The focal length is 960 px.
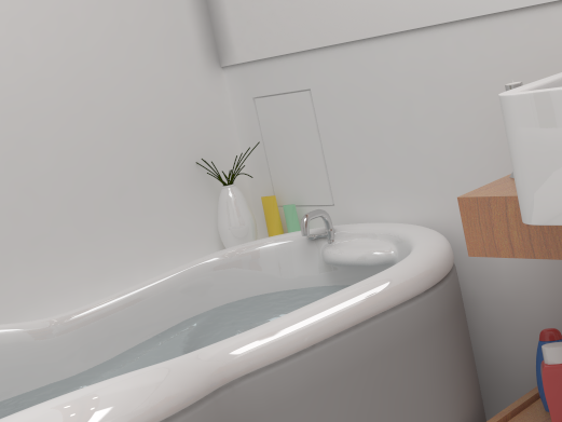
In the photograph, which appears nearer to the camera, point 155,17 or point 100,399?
point 100,399

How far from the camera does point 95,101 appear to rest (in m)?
2.56

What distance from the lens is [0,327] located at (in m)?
2.14

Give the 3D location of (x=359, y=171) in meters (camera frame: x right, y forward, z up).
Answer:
(0.21, 2.60, 0.11)

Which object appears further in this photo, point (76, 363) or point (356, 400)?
point (76, 363)

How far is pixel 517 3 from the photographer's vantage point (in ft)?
6.96

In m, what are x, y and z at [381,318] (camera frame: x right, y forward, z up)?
(0.20, 1.97, -0.22)

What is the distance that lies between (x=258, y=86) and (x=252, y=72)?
4cm

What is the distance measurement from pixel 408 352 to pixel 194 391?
58 centimetres

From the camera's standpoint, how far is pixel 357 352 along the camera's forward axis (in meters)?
1.93

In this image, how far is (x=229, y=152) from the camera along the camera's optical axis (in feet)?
9.47

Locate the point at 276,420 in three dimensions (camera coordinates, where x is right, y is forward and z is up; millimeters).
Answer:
(-10, 1798, -384)

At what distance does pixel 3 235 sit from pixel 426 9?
1182mm

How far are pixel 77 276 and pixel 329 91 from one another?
2.76ft

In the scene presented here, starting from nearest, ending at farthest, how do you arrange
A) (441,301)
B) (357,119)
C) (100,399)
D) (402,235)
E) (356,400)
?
(100,399), (356,400), (441,301), (402,235), (357,119)

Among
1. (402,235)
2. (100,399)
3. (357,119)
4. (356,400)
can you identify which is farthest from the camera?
(357,119)

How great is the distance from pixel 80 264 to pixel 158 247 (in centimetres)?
26

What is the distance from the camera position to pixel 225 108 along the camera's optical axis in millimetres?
2881

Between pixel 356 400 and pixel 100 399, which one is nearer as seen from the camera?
pixel 100 399

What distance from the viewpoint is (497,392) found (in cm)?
248

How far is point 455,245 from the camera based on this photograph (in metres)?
2.44

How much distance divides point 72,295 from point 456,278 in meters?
0.99

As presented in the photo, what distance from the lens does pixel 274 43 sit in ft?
8.79
